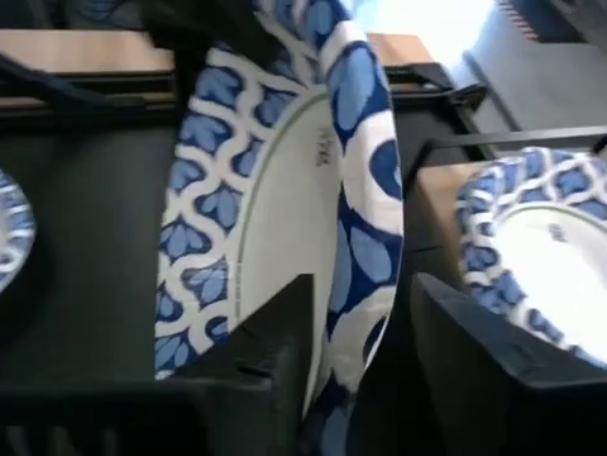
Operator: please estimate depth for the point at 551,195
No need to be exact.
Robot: 31 centimeters
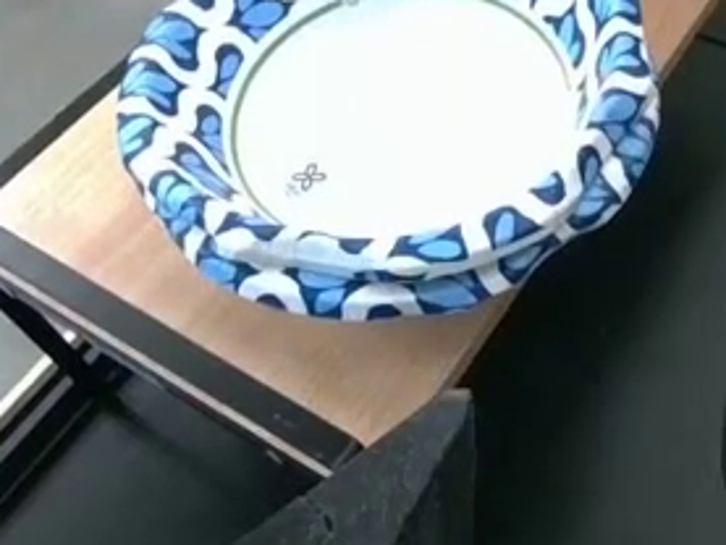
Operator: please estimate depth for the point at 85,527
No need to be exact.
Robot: 44 centimeters
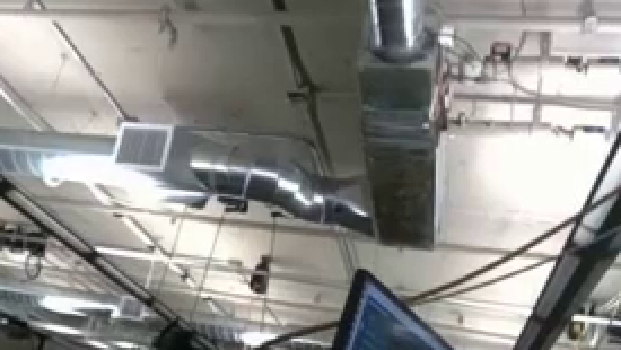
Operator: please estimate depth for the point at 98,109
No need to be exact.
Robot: 394 centimeters
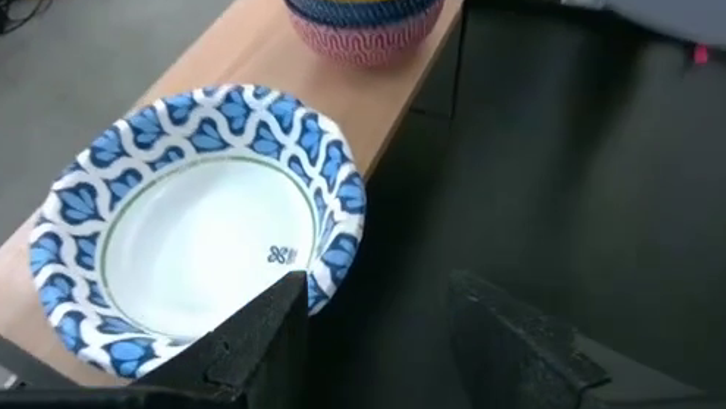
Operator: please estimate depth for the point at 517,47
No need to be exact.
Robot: 59 centimeters
